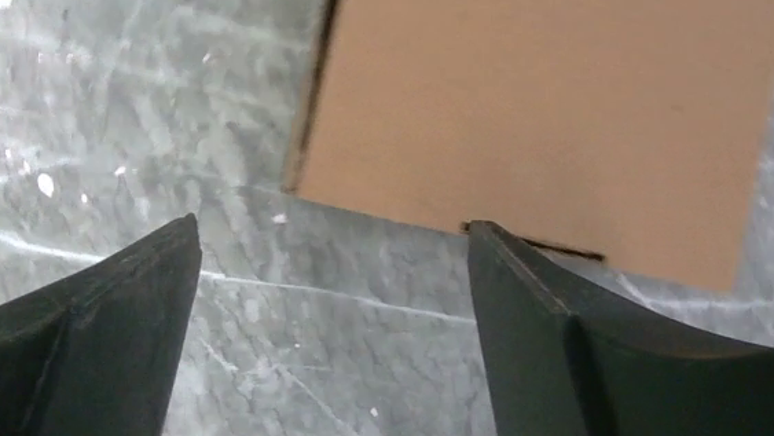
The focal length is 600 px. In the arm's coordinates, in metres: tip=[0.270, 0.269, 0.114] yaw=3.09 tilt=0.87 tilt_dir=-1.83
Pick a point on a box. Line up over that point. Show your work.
Box: at (542, 81)
Where the gripper would land: (285, 198)
Error right in the picture ≈ 0.088 m
Error up in the picture ≈ 0.047 m
Picture right, in the arm's axes = (cos(yaw), sin(yaw)) = (cos(3.09), sin(3.09)) = (-0.999, 0.052)
Picture up, in the arm's axes = (-sin(yaw), cos(yaw)) = (-0.052, -0.999)
Move = error right * picture right + error up * picture up = 0.088 * (-0.999, 0.052) + 0.047 * (-0.052, -0.999) = (-0.090, -0.042) m
Goal = tip + move = (0.270, 0.269) + (-0.090, -0.042) = (0.180, 0.227) m
Length of the move = sqrt((-0.090)^2 + (-0.042)^2) = 0.099 m
Lined up before the move (within 0.02 m)? 0.099 >= 0.02, so no
